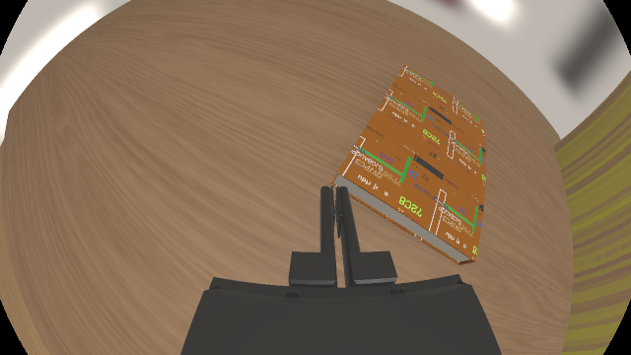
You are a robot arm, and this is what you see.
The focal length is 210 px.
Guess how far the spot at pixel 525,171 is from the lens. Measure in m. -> 0.222 m
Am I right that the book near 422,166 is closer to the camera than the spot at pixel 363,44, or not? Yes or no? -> yes
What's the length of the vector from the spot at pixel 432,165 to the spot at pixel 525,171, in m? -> 0.260 m
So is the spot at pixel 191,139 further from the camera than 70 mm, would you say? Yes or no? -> yes
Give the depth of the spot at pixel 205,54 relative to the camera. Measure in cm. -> 20.6 cm
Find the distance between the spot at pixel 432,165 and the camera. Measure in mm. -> 155 mm
